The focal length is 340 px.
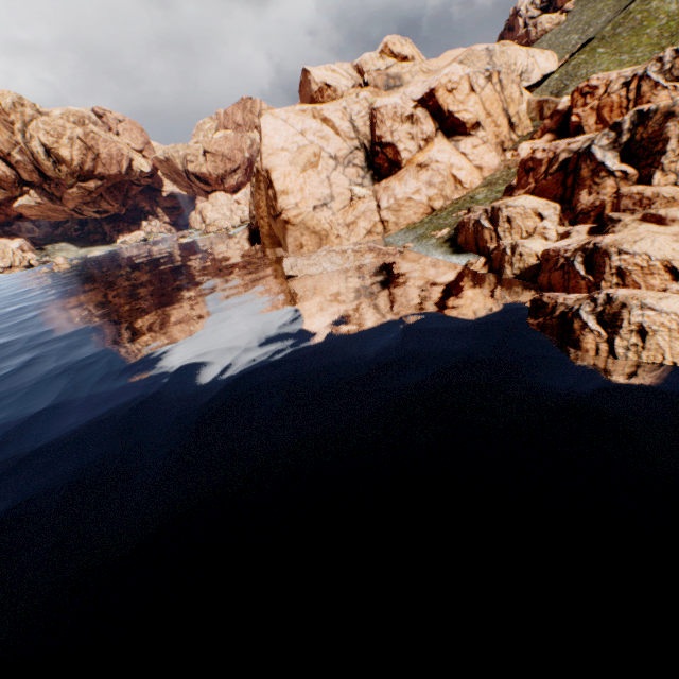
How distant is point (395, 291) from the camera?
26.3 m

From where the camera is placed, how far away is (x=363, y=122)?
178 ft

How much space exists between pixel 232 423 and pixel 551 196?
28750 millimetres

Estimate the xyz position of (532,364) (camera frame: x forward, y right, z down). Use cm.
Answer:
(1459, 828, 107)

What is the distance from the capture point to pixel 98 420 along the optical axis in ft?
53.7

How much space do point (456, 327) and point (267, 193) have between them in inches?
1668

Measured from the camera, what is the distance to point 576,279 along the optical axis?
1880cm

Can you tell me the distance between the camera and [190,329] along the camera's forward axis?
1037 inches

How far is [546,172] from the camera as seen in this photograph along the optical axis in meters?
27.8

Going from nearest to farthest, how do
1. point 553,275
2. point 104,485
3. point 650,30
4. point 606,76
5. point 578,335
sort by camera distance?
point 104,485
point 578,335
point 553,275
point 606,76
point 650,30

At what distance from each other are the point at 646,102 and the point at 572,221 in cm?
2891

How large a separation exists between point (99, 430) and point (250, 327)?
11216 millimetres

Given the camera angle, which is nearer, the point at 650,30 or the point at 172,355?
the point at 172,355

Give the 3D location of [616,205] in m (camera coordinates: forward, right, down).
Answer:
(22.19, 18.13, -8.77)

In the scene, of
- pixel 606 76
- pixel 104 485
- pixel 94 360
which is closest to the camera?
pixel 104 485

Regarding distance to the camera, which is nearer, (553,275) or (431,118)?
(553,275)

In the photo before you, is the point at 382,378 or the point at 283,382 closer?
the point at 382,378

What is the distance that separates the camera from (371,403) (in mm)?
14008

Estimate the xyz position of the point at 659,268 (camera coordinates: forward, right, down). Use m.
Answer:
(16.22, 15.28, -3.37)

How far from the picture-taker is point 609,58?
192ft

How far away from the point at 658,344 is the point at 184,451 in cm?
1899

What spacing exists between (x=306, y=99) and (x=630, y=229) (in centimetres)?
6385

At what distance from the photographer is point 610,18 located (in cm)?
7331
